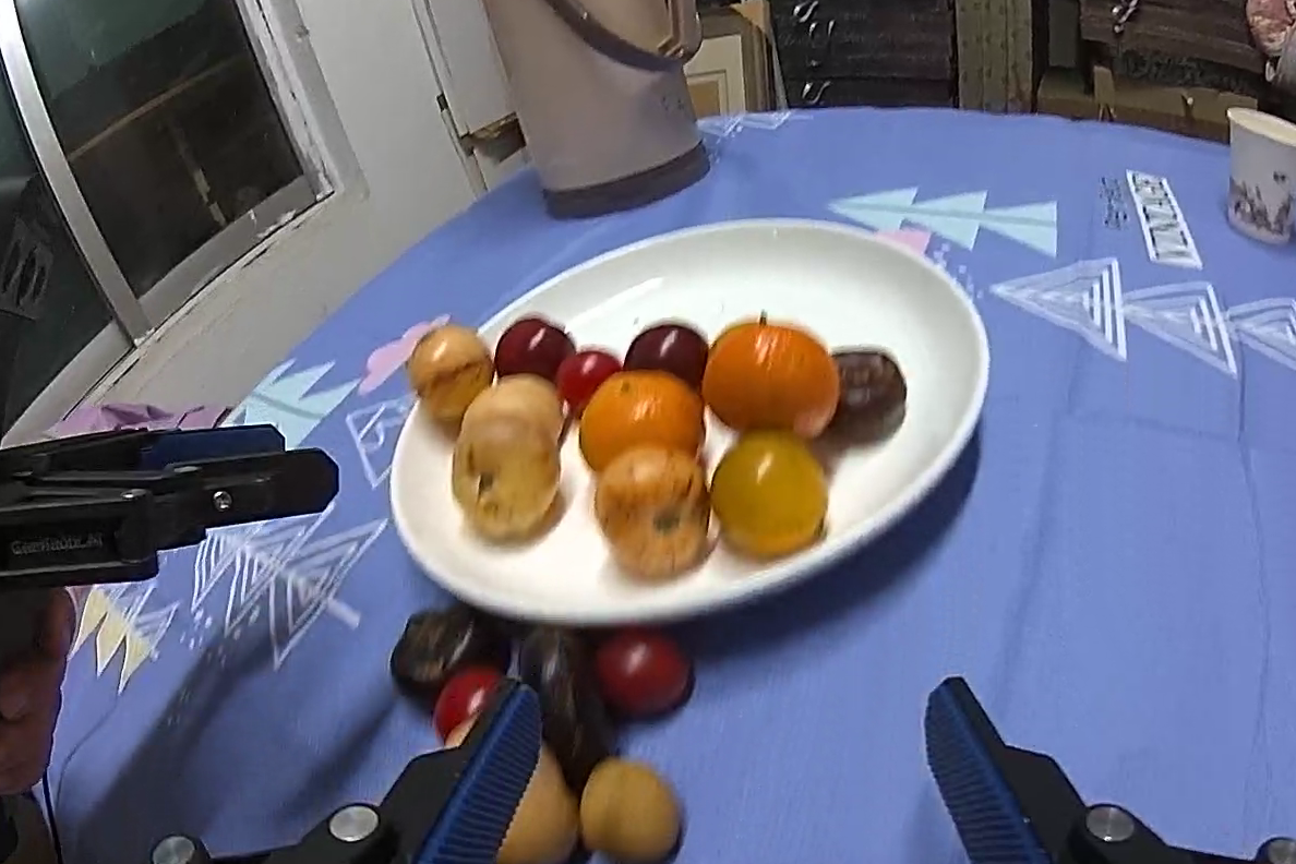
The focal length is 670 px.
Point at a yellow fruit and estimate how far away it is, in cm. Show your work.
Pixel: (768, 484)
Endpoints: (711, 495), (827, 495)
Size in the image = 827 - 711 = 116 px
Actual size ≈ 3.6 cm
Depth = focal length · actual size / size in the image = 670 · 3.6 / 116 = 20.8 cm
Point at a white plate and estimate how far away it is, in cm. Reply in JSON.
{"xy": [852, 287], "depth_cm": 31.5}
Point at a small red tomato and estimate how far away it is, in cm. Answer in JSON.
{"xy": [640, 667], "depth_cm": 19.0}
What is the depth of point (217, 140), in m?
0.939
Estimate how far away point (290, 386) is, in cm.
42.5
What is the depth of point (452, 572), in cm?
22.1
